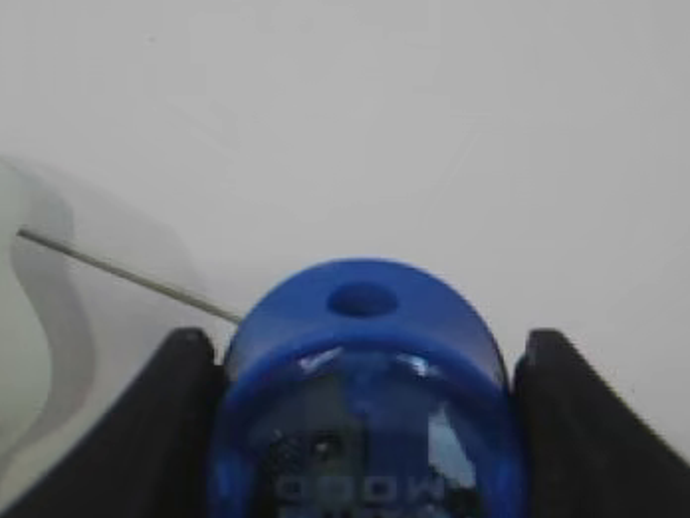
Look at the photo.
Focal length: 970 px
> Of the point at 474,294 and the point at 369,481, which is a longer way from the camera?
the point at 474,294
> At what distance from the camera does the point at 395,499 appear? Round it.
approx. 4 in
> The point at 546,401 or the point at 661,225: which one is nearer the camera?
the point at 546,401
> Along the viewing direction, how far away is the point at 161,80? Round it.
approx. 16 in
